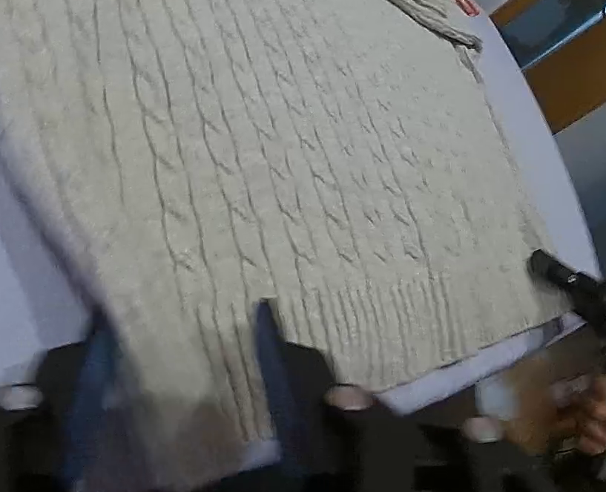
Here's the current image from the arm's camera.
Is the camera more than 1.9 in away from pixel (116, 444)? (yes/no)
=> Yes
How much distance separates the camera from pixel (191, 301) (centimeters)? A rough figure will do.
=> Approximately 14 cm
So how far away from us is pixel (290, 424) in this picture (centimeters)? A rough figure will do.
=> Approximately 8 cm
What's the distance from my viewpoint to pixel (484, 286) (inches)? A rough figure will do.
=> Approximately 11 in
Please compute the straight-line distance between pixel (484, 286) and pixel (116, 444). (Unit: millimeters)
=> Approximately 229 mm
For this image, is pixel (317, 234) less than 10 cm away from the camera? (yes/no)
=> No
